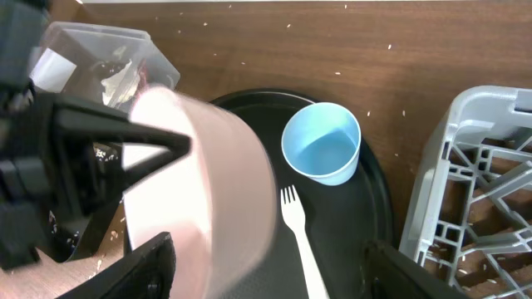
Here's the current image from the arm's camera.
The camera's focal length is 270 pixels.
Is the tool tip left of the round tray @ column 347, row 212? yes
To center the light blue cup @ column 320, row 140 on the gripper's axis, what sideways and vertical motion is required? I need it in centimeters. right: 6.4 cm; down: 5.0 cm
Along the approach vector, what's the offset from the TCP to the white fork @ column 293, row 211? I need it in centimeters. approx. 19.0 cm
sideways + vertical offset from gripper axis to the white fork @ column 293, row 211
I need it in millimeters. right: 33 mm; down: 129 mm
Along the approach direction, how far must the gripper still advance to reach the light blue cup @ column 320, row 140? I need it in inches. approx. 8.5 in
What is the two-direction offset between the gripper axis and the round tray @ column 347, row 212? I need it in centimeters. right: 9.5 cm; down: 12.3 cm
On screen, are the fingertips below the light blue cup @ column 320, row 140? yes
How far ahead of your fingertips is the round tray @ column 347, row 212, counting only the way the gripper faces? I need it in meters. approx. 0.179 m
